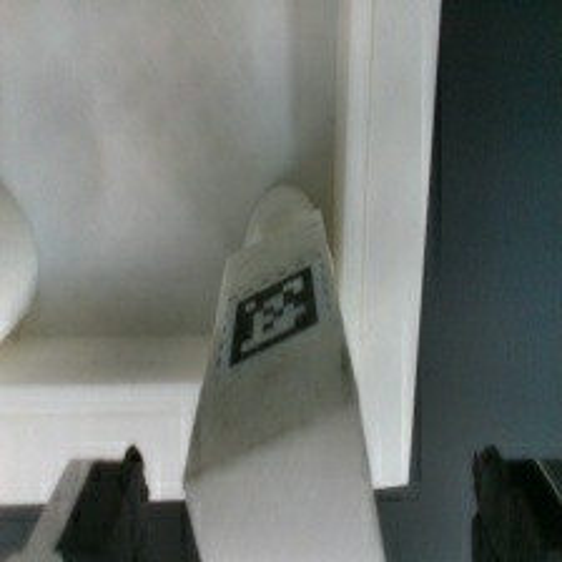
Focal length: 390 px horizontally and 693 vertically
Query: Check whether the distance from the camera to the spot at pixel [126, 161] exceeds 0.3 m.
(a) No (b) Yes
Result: a
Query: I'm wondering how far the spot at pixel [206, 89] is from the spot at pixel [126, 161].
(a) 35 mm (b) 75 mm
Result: a
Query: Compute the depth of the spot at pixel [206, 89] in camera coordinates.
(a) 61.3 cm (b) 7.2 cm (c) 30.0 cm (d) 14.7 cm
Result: d
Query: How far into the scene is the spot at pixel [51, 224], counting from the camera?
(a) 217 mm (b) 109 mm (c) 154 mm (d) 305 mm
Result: c
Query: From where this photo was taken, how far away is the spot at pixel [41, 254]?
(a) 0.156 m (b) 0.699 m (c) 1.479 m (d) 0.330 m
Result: a
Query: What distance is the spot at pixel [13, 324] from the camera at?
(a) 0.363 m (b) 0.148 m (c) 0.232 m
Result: b
